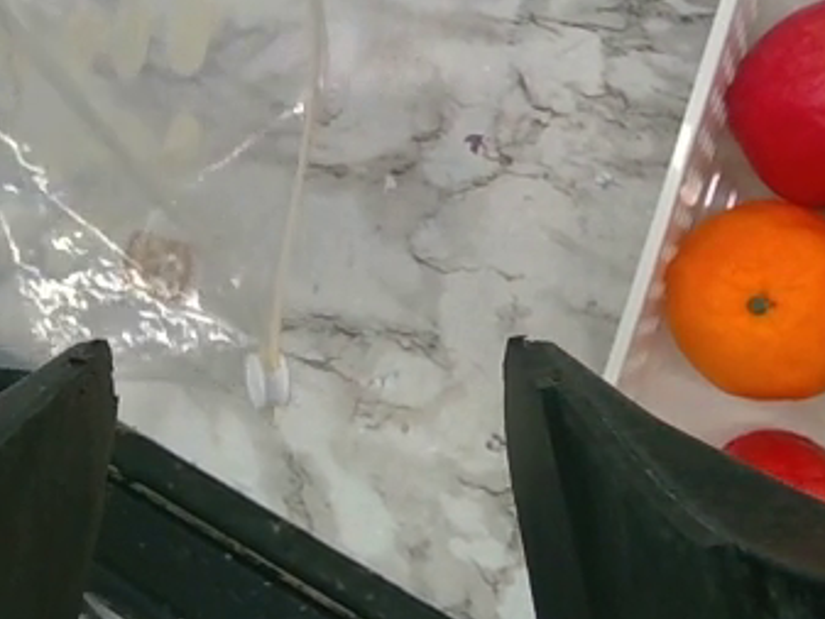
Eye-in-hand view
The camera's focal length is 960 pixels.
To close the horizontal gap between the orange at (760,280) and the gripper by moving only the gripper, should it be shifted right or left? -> right
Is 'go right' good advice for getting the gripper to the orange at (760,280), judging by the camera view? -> yes
